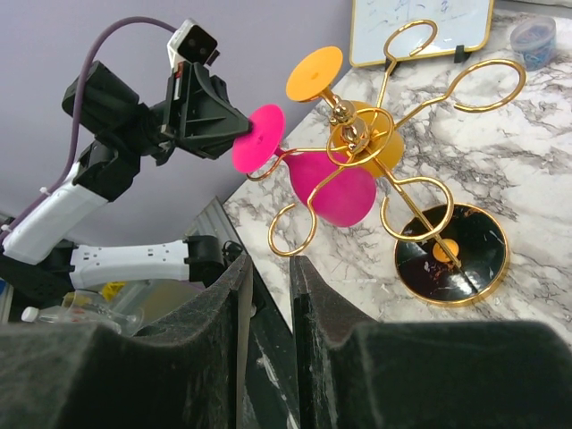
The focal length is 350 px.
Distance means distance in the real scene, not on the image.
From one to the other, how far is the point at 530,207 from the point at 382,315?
0.841ft

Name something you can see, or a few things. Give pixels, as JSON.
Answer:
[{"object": "gold wire wine glass rack", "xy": [349, 131]}]

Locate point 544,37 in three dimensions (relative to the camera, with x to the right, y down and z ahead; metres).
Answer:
(0.395, -0.275, 0.534)

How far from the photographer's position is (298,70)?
41.3 centimetres

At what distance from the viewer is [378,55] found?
30.06 inches

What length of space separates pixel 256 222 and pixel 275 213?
5.8cm

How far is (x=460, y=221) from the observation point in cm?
50.8

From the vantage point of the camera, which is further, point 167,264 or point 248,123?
point 167,264

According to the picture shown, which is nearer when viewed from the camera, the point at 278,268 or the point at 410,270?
the point at 410,270

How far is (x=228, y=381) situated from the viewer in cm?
8.3

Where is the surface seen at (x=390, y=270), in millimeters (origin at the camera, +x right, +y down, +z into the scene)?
(164, 87, 562)

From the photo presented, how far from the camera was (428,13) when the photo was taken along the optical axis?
0.679 meters

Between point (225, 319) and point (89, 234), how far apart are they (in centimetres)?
91.6

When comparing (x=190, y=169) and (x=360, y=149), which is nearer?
(x=360, y=149)

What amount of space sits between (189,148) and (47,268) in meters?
0.351

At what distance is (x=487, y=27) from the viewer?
61.2 centimetres

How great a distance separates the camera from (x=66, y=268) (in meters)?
0.573

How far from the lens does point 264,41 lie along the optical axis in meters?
0.782
